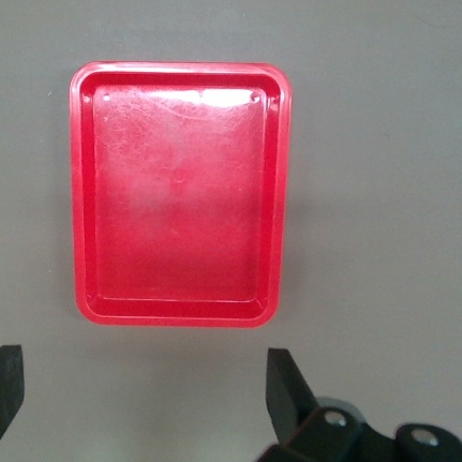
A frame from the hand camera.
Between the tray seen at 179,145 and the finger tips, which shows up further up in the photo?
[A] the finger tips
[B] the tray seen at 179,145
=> [B] the tray seen at 179,145
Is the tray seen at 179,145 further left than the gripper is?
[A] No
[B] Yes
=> [A] No
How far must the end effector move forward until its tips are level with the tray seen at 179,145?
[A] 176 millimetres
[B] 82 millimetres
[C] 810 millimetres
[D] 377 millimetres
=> [D] 377 millimetres
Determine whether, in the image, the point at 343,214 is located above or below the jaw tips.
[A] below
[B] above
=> [B] above
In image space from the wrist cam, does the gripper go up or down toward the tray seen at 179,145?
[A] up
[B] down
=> [A] up
